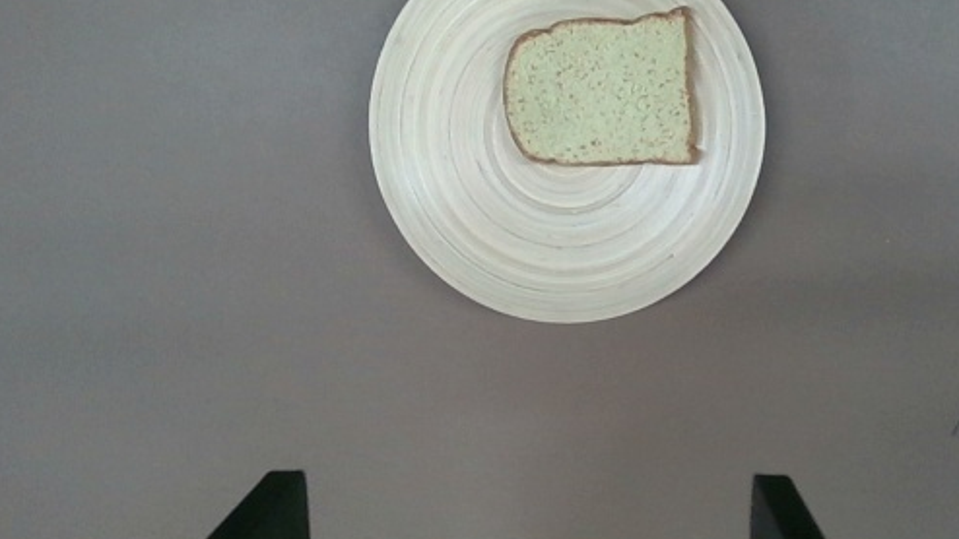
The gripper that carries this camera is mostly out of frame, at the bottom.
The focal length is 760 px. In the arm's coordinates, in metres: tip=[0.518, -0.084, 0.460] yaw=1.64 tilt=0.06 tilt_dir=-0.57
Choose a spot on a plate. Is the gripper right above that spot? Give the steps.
Plate: at (556, 245)
Spot straight below the gripper: (585, 234)
Gap right in the image ≈ -0.024 m
Gap up in the image ≈ -0.008 m
Image right, in the arm's axes = (cos(yaw), sin(yaw)) = (cos(1.64), sin(1.64)) = (-0.069, 0.998)
Image up, in the arm's axes = (-sin(yaw), cos(yaw)) = (-0.998, -0.069)
Move = gap right · image right + gap up · image up = -0.024 · (-0.069, 0.998) + (-0.008) · (-0.998, -0.069) = (0.010, -0.023) m
Target = tip + move = (0.518, -0.084) + (0.010, -0.023) = (0.528, -0.107) m
Distance to move = √(0.010² + (-0.023)²) = 0.025 m
Lined up (within 0.02 m)? 0.025 ≥ 0.02, so no
